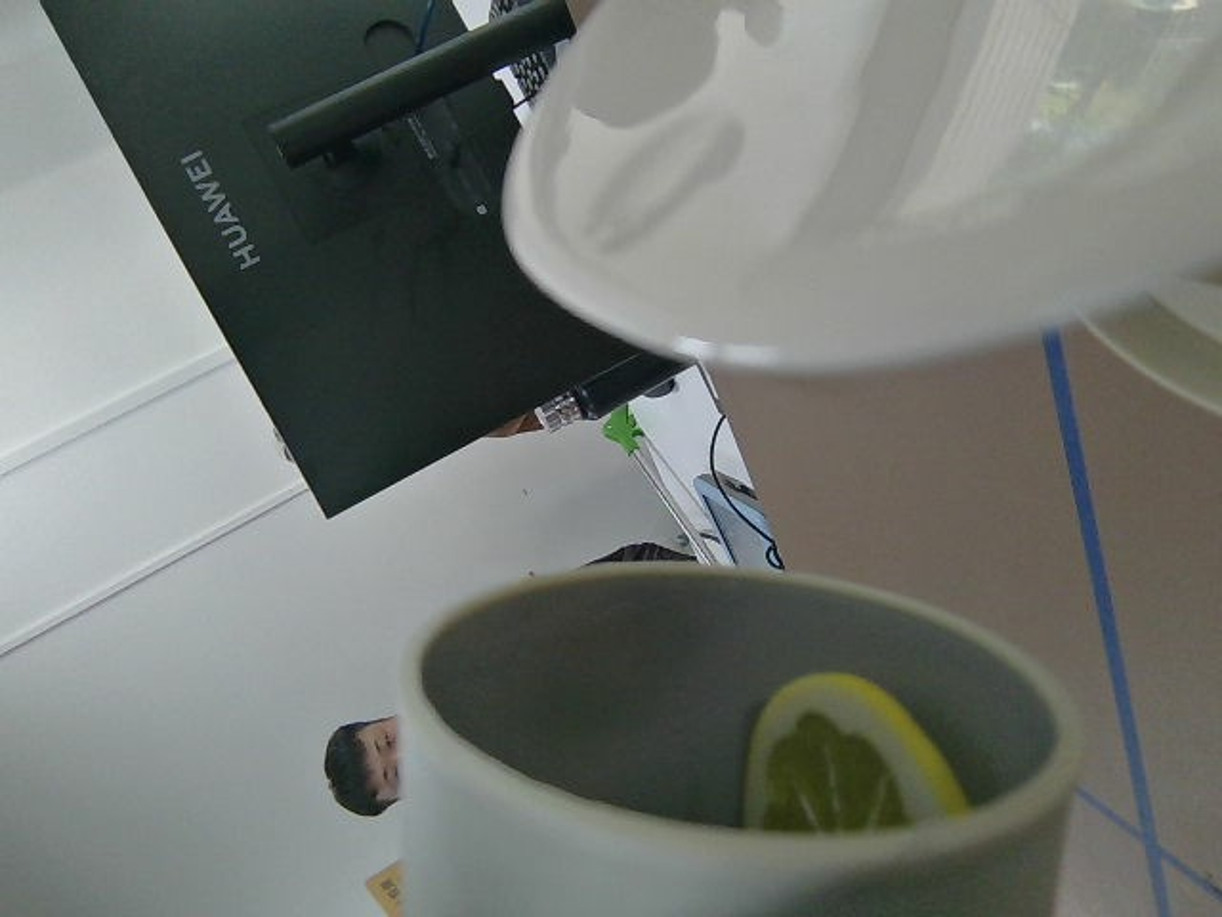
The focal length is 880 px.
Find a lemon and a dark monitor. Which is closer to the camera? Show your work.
Lemon: pixel (848, 763), depth ≈ 13.4 cm
Dark monitor: pixel (346, 230), depth ≈ 75.7 cm
Compare the depths: 13.4 < 75.7
Closer to the camera: lemon
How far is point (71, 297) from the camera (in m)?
2.274
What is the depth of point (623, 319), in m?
0.170
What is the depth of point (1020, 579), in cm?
50.2
